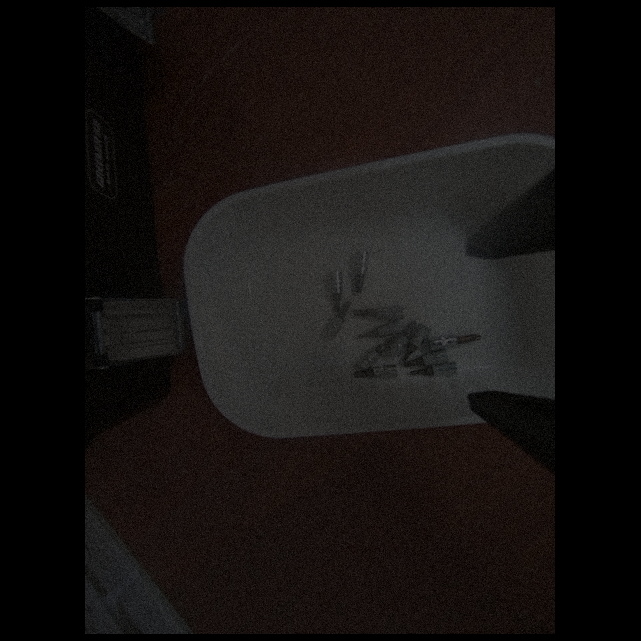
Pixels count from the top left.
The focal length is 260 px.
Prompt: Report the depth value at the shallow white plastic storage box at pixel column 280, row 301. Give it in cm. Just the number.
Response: 24.1

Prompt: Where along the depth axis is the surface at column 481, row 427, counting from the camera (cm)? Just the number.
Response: 22.3

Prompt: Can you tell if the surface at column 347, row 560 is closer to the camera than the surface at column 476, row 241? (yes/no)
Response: No.

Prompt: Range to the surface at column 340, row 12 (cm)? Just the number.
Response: 22.0

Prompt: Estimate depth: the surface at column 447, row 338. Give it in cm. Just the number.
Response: 21.4

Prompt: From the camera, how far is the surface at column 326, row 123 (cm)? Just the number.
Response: 22.8

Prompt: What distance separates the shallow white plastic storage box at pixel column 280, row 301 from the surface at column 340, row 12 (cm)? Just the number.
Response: 24.5

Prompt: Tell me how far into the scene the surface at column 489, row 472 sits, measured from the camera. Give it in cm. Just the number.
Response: 22.5

